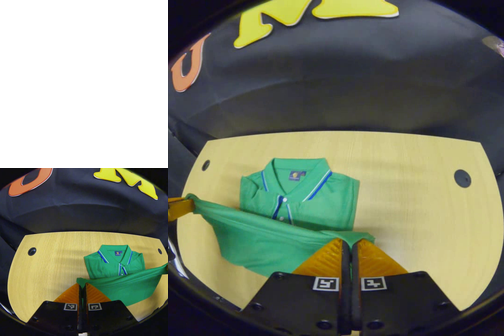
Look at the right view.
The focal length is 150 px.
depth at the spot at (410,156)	13.8in
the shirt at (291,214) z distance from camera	11.6in
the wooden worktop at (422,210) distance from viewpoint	10.6in
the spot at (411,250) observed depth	8.8in
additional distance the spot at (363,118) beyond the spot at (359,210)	3.4in
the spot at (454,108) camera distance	10.5in
